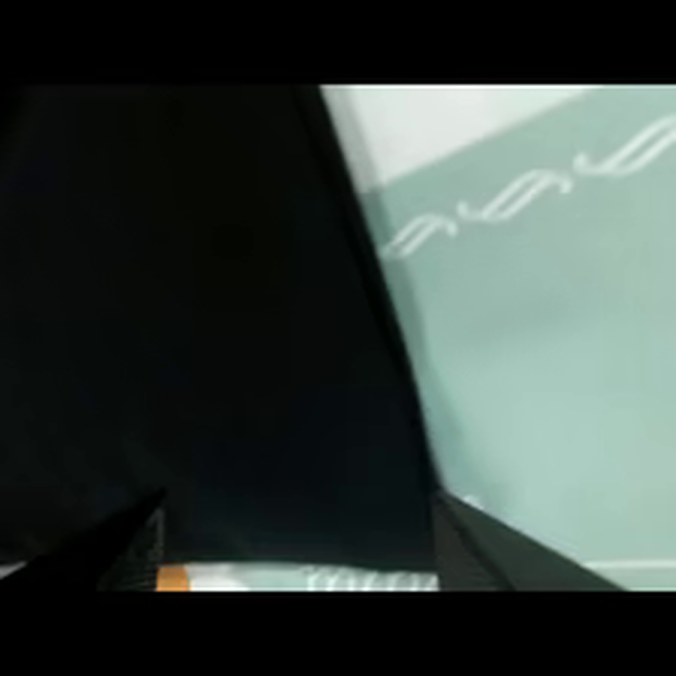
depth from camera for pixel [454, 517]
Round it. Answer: Around 18 centimeters.
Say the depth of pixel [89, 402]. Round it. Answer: Roughly 38 centimeters from the viewpoint.
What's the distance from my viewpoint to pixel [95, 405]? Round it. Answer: The camera is 38 centimeters from pixel [95, 405].
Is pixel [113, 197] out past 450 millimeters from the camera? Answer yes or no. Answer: no
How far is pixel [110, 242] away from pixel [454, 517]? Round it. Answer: roughly 22 centimeters
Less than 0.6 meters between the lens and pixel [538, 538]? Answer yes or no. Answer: yes
